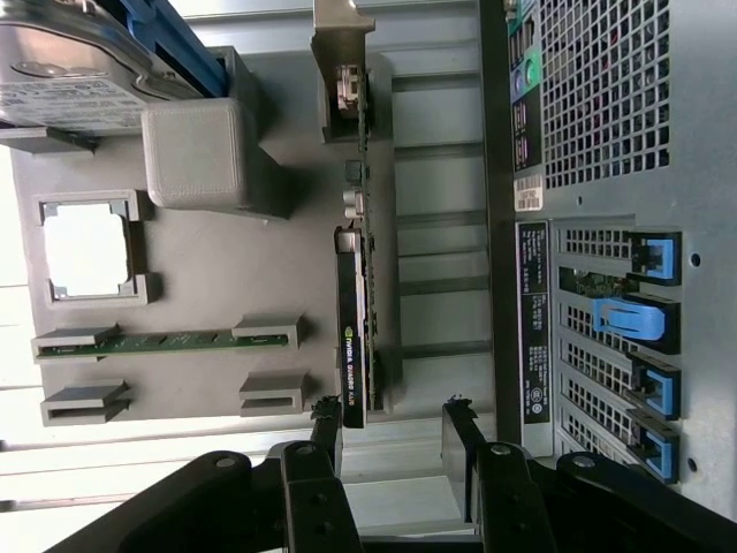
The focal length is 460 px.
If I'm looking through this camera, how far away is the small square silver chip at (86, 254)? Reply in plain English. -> That's 24.8cm.
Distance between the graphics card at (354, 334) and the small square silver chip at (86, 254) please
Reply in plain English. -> Roughly 16.2cm.
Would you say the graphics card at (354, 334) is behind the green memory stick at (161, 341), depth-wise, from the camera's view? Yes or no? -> No
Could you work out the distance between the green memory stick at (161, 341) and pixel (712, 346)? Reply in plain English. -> I'd say 25.0cm.
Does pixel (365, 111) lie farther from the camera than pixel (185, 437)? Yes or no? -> No
